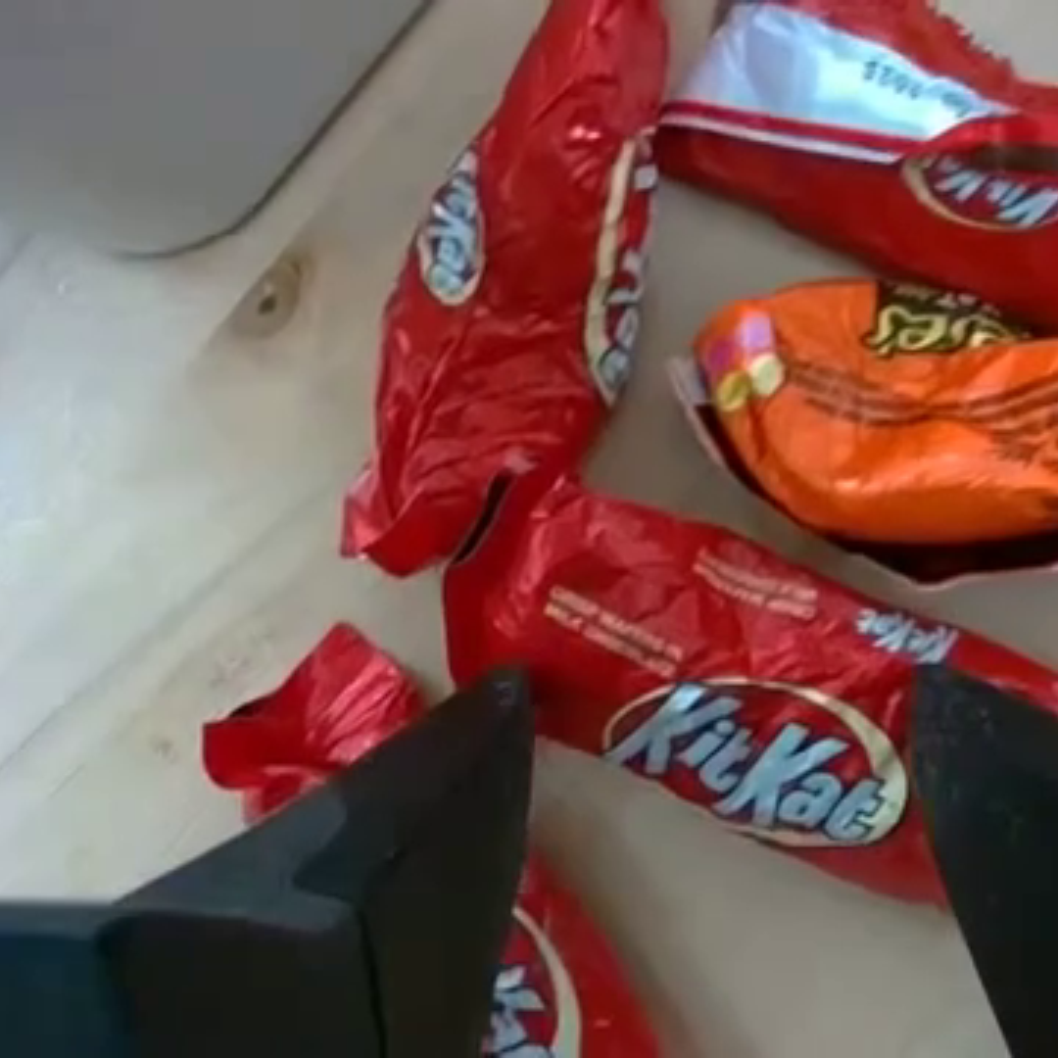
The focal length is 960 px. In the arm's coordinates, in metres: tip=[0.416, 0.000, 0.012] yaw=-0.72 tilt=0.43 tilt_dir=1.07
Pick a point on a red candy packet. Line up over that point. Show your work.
Red candy packet: at (821, 692)
Spot straight below the gripper: (725, 703)
Gap right in the picture ≈ 0.011 m
Gap up in the picture ≈ 0.002 m
Picture right, in the arm's axes = (cos(yaw), sin(yaw)) = (cos(-0.72), sin(-0.72)) = (0.752, -0.659)
Picture up, in the arm's axes = (-sin(yaw), cos(yaw)) = (0.659, 0.752)
Move = gap right * picture right + gap up * picture up = 0.011 * (0.752, -0.659) + 0.002 * (0.659, 0.752) = (0.010, -0.006) m
Goal = tip + move = (0.416, 0.000) + (0.010, -0.006) = (0.426, -0.006) m
Distance to move = sqrt(0.010^2 + (-0.006)^2) = 0.012 m
Lined up before moving (within 0.02 m)? 0.012 < 0.02, so yes
